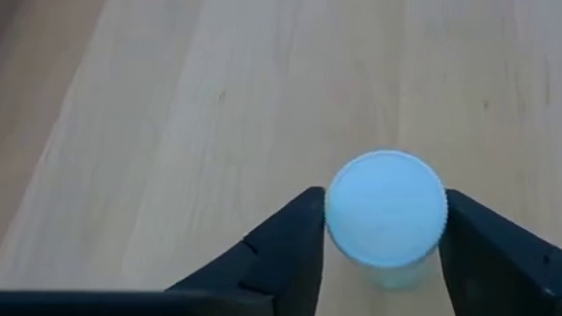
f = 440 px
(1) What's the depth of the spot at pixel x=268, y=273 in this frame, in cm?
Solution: 7 cm
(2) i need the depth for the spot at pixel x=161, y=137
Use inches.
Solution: 7 in
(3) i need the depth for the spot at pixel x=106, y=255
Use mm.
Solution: 167 mm
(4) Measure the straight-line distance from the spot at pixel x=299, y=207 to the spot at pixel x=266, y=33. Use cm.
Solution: 12 cm
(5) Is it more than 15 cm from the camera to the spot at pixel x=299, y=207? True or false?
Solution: False
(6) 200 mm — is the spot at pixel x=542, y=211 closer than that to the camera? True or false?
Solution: True
